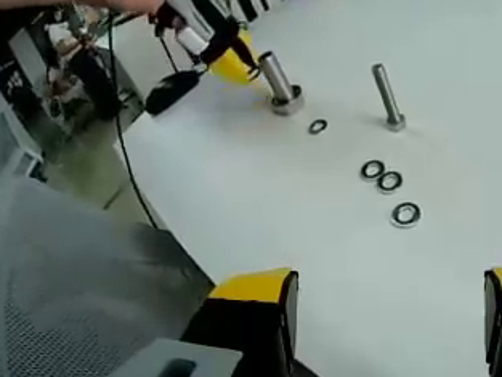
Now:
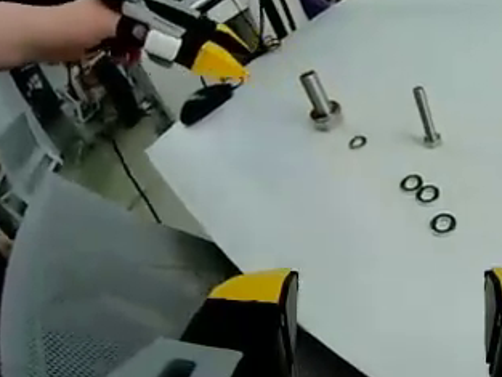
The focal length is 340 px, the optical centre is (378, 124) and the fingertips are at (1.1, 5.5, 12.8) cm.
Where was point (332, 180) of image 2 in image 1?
[292, 168]
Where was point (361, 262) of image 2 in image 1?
[319, 257]
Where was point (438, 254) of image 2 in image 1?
[402, 247]
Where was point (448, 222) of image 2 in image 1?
[412, 212]
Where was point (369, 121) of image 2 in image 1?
[330, 104]
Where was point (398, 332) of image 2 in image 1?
[358, 335]
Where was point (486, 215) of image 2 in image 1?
[454, 204]
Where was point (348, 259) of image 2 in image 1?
[306, 253]
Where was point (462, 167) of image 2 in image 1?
[428, 154]
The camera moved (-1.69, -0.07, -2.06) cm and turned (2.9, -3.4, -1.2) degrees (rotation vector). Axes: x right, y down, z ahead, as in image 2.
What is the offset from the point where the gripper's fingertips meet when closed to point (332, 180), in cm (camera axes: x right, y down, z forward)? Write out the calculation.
Match in image 1: (292, 168)
Lens distortion: too large to triangulate
Estimated depth ≈ 31.2 cm
Right of the camera = (x - centre x) · depth / focal length = (332 - 378) · 31.2 / 340 = -4.2 cm
Down from the camera = (y - centre y) · depth / focal length = (180 - 124) · 31.2 / 340 = 5.1 cm
Offset = (right, down, depth) - fingertips = (-4.2, 5.1, 31.2) - (1.1, 5.5, 12.8) = (-5.3, -0.4, 18.4) cm
Would closing now pinch that exact spot? no
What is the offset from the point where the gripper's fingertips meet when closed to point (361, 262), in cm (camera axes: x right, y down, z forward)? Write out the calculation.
Match in image 1: (319, 257)
Lens distortion: too large to triangulate
Estimated depth ≈ 23.3 cm
Right of the camera ≈ -1.2 cm
Down from the camera ≈ 10.0 cm
Offset = (right, down, depth) - fingertips = (-1.2, 10.0, 23.3) - (1.1, 5.5, 12.8) = (-2.3, 4.5, 10.5) cm
Would closing now pinch that exact spot? no
